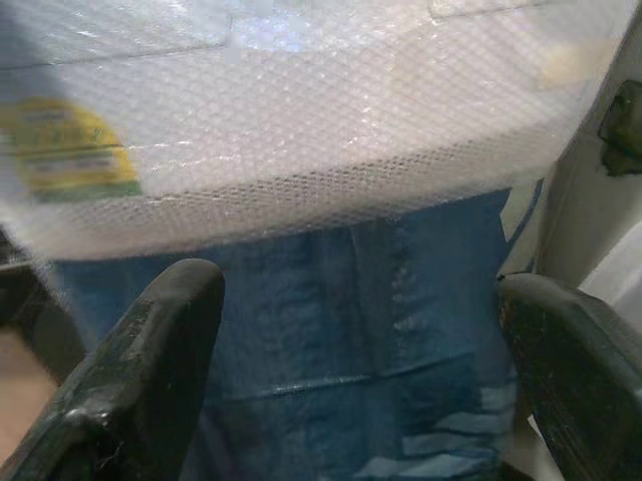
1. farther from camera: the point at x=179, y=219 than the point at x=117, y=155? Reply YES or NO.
YES
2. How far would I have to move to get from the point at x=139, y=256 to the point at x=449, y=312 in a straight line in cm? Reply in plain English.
The distance is about 32.1 cm.
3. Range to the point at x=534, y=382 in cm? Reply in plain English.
8.4 cm, roughly.
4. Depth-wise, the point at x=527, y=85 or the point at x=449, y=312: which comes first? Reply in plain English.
The point at x=527, y=85 is closest.
